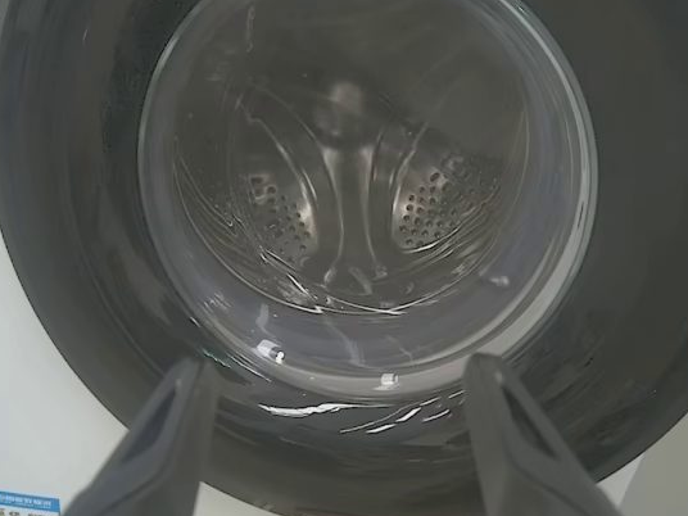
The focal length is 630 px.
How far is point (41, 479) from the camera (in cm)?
57.0
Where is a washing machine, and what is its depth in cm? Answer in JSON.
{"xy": [18, 440], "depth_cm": 54.9}
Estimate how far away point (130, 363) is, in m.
0.472
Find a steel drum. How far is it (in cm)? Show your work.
Position in the image: (351, 199)
Endpoints: (163, 272), (565, 56)
Size in the image = sqrt((565 - 163)^2 + (272 - 56)^2) = 456 px
True size: about 32.2 cm
Distance = focal length * true size / size in the image = 630 * 32.2 / 456 = 44.5 cm
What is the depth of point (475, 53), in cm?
41.2
